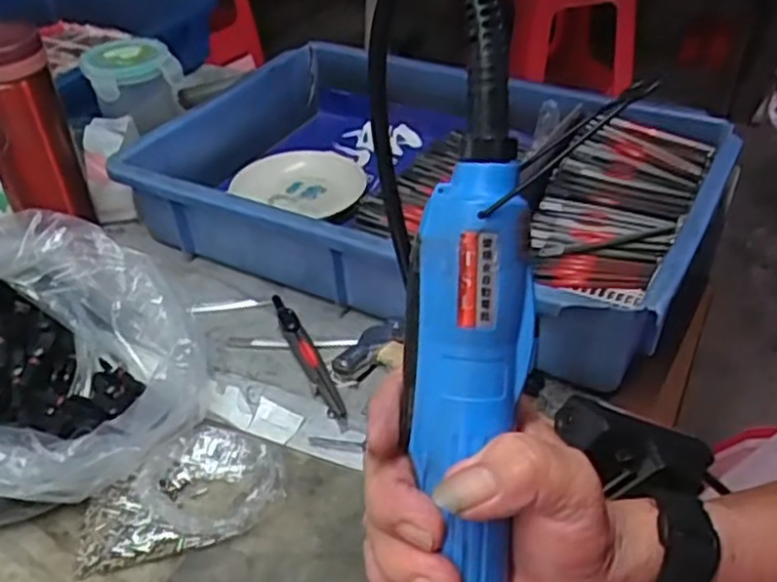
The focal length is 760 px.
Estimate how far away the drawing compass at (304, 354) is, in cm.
52.6
